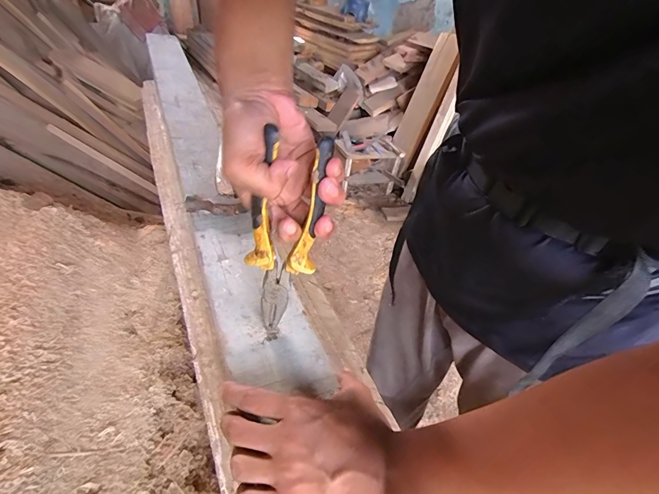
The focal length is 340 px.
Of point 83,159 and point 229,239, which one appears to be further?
point 83,159

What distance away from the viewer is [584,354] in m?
0.350

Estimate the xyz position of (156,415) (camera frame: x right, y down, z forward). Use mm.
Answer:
(-233, 226, 460)

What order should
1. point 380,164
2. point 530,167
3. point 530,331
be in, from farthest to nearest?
1. point 380,164
2. point 530,331
3. point 530,167

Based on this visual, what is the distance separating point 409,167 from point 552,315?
2.109 meters

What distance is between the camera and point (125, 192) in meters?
1.487

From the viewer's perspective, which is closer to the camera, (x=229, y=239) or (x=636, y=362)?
(x=636, y=362)

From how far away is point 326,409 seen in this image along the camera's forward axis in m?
0.280

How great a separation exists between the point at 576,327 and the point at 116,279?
0.683 metres

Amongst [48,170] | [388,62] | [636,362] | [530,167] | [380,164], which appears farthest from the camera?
[388,62]

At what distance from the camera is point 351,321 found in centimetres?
148.0

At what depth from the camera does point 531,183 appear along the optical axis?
26.9 centimetres

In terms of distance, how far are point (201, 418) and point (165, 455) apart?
0.233 ft

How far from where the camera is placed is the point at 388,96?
2556mm

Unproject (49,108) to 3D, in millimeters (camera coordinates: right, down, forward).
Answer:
(-1104, -547, 1349)

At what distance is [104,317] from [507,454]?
22.92 inches

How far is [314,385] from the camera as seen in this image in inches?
13.07

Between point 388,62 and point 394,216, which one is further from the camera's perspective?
point 388,62

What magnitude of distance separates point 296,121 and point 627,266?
0.976 feet

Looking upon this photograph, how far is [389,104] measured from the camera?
8.404ft

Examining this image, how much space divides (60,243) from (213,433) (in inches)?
19.98

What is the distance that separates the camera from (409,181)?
2.271 m

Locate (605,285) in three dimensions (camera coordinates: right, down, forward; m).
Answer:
(0.238, 0.033, 0.295)
